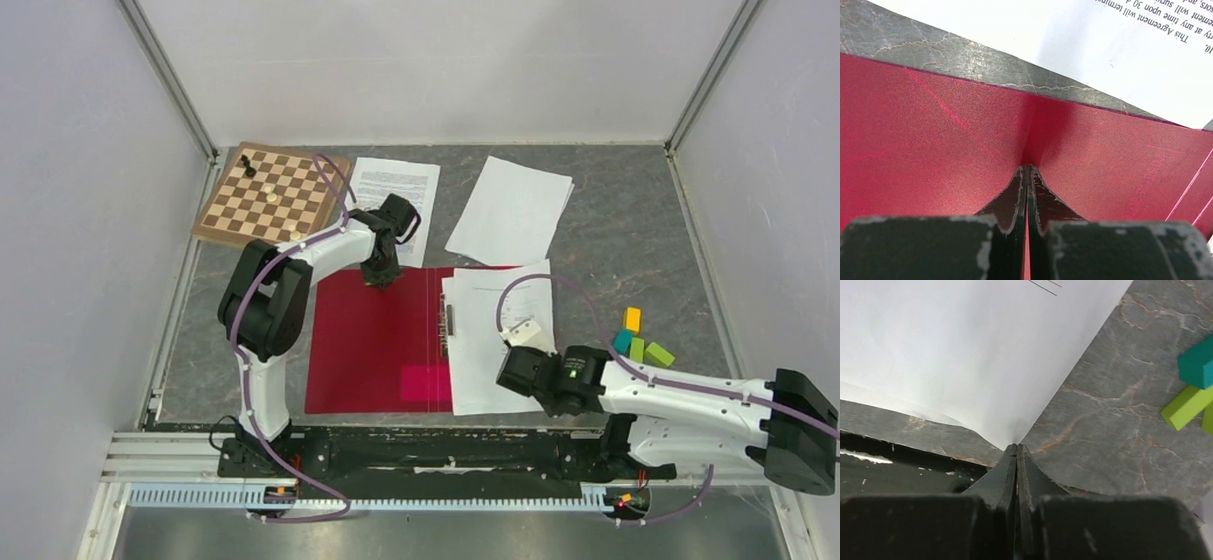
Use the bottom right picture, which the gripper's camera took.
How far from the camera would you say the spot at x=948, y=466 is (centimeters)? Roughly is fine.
Maybe 19 cm.
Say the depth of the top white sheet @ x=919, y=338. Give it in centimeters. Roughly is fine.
Maybe 14 cm.
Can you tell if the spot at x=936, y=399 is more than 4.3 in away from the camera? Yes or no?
yes
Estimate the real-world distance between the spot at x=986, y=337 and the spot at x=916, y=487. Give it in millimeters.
~123 mm
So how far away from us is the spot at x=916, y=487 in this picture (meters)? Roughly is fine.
It's 0.19 m away.
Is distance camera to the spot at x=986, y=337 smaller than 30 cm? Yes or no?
yes
